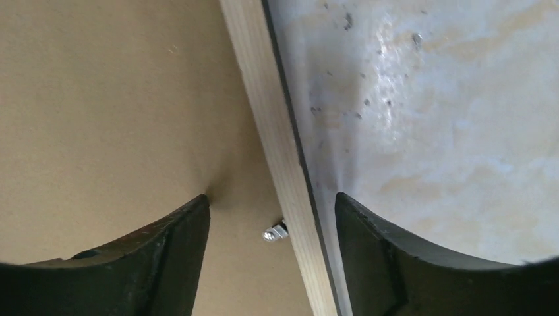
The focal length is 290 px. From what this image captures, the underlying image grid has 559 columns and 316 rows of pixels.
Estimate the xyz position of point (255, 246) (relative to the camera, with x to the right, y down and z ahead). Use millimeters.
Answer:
(-15, 53, 173)

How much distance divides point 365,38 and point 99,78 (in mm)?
123

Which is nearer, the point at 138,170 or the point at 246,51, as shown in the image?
the point at 246,51

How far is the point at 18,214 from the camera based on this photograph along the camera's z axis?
175 mm

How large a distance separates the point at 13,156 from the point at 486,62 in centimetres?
24.1

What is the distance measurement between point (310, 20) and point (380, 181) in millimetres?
86

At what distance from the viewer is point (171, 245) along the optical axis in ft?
0.301

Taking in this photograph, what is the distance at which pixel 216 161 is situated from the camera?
149mm

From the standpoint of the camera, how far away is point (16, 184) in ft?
0.539

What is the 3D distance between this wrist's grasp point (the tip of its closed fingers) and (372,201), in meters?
0.055

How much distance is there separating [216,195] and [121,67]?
0.078 m

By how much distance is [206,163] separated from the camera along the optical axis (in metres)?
0.150

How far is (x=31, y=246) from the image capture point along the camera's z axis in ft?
0.609

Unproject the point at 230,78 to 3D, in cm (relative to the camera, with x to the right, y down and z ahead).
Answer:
(-2.2, -3.7, 12.9)

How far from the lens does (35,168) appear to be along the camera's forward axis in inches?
6.22

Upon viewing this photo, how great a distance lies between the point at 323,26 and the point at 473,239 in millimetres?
143

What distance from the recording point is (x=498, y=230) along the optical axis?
15.7 cm

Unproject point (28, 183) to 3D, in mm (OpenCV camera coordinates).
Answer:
(-146, 14, 163)

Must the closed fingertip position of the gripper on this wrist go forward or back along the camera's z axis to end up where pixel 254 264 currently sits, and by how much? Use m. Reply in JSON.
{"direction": "forward", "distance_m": 0.031}

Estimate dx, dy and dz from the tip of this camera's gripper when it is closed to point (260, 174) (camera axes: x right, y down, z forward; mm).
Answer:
(-6, -13, 2)

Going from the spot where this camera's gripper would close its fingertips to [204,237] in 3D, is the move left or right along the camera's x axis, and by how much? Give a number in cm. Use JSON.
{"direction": "left", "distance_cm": 3.1}

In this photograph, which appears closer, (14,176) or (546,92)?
(546,92)

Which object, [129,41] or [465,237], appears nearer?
[129,41]

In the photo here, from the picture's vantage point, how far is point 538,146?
13.4 centimetres

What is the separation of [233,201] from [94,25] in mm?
105
